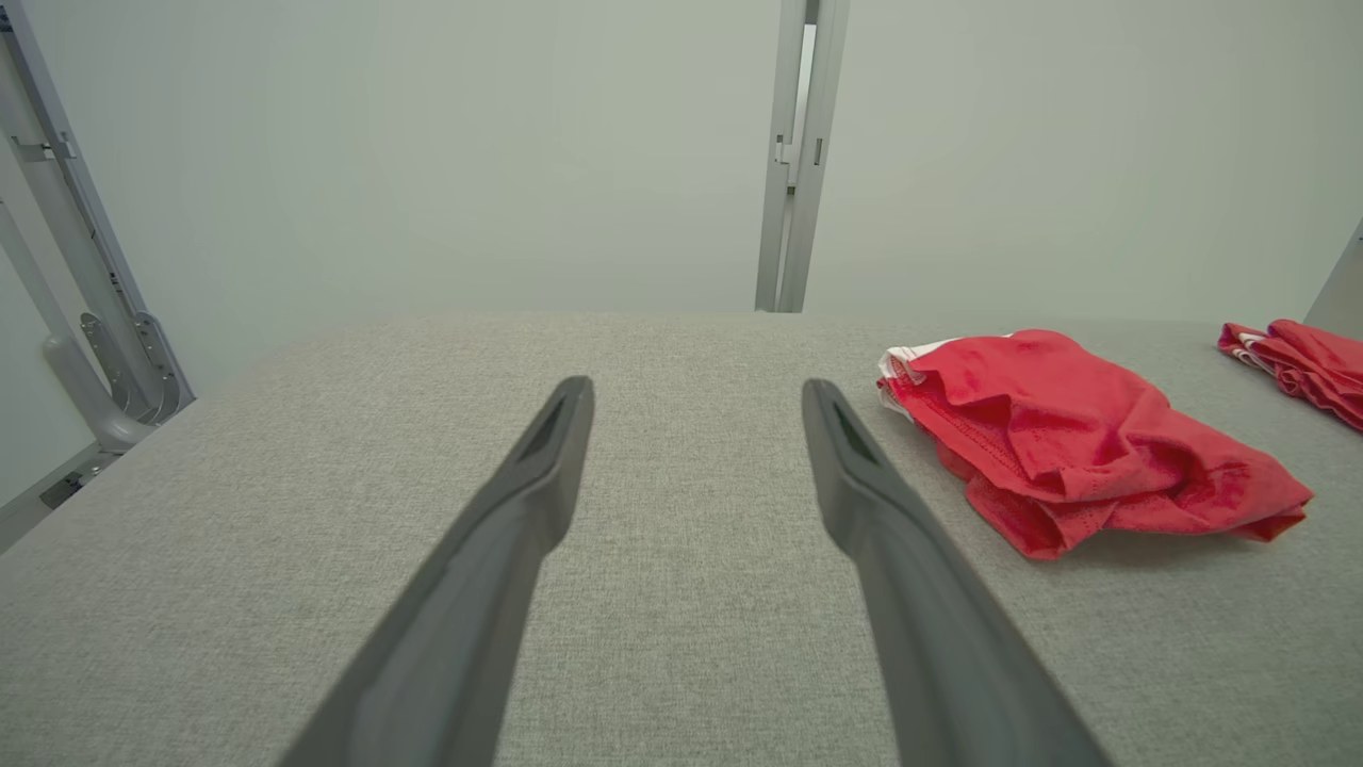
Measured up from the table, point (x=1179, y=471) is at four centimetres.
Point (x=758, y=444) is zero centimetres above the table.
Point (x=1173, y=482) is four centimetres above the table.
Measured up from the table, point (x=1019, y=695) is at fifteen centimetres.
